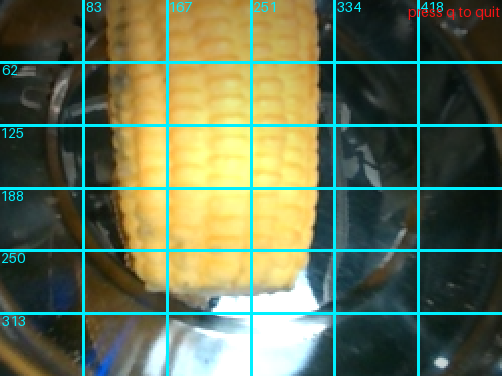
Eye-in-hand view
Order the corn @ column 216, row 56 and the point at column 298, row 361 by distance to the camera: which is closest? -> the corn @ column 216, row 56
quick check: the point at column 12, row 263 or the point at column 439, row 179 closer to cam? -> the point at column 12, row 263
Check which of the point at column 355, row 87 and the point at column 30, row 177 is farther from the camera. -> the point at column 355, row 87
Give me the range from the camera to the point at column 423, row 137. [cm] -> 23.0cm
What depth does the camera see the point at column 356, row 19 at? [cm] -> 23.4cm
